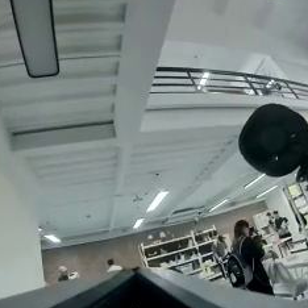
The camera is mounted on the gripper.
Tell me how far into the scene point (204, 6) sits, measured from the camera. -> 3.97 metres
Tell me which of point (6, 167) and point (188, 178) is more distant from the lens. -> point (188, 178)
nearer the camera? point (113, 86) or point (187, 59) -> point (113, 86)
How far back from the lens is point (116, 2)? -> 1.16 metres
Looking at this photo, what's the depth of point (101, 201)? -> 4.18 metres
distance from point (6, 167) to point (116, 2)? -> 1.68 metres
